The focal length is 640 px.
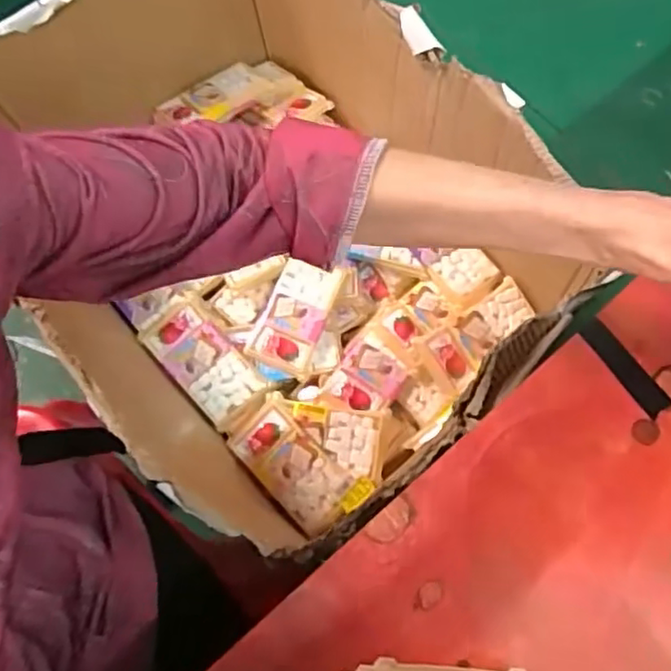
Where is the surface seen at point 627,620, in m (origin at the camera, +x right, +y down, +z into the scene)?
(0.157, 0.152, 0.350)

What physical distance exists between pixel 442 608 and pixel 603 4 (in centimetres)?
154.9

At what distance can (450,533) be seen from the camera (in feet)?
1.223

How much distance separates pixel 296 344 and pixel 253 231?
0.377 meters

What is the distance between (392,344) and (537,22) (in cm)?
118.7

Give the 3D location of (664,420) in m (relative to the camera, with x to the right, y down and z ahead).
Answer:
(0.196, 0.051, 0.378)

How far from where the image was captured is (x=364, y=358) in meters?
0.719

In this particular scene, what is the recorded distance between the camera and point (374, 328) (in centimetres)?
72.2

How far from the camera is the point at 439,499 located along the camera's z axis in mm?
379

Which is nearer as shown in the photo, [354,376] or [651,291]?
[651,291]

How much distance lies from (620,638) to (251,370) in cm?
46.1

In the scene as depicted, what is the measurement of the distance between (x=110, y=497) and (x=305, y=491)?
22.3cm

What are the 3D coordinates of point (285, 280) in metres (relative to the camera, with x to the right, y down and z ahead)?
(-0.057, -0.064, 0.738)

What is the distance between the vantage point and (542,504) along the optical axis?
36.8 centimetres

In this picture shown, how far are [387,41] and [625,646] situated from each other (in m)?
0.560

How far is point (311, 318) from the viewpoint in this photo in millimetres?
721

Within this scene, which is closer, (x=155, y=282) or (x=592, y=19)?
(x=155, y=282)

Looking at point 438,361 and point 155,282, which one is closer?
point 155,282

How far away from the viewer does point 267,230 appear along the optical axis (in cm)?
35.0

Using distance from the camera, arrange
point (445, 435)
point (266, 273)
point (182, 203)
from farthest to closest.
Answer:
point (266, 273)
point (445, 435)
point (182, 203)

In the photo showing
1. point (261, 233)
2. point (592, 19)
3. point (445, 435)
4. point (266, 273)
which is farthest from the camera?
point (592, 19)

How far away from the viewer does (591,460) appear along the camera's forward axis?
0.374m

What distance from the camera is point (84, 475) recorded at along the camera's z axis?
0.502 metres
